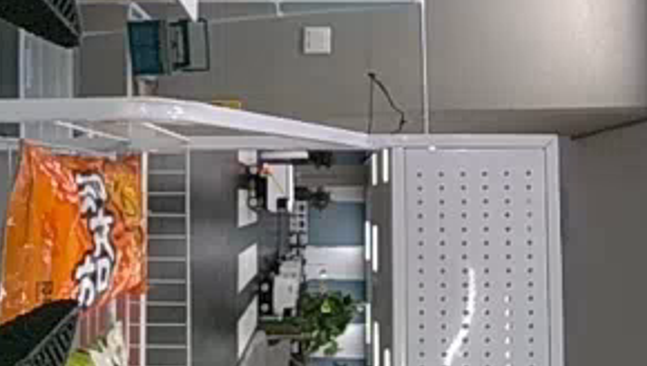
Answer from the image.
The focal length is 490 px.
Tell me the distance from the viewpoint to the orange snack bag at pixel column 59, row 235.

37 cm

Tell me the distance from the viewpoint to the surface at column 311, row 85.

224 cm

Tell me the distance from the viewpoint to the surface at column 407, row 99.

225 cm

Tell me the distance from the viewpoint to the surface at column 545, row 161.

59 cm

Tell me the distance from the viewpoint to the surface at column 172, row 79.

223 cm

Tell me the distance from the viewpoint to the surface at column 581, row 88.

222 cm

